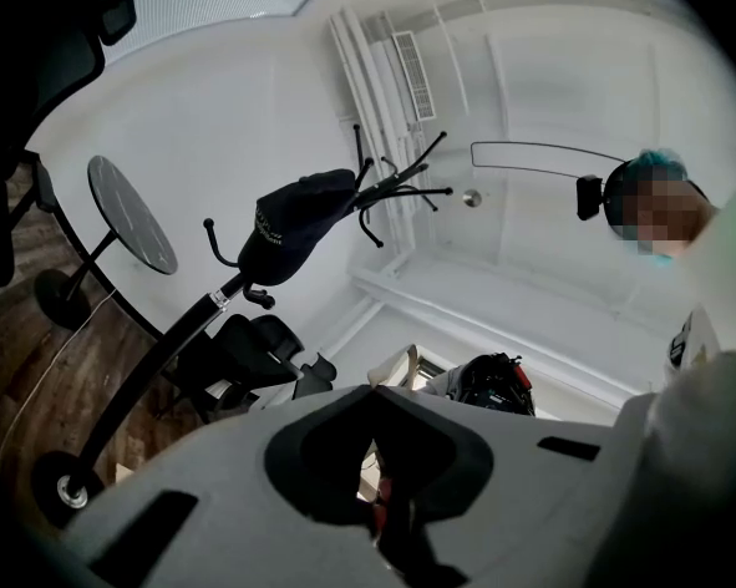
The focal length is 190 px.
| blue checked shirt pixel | No blue checked shirt visible |
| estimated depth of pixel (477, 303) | 1.9 metres |
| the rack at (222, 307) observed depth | 0.3 metres |
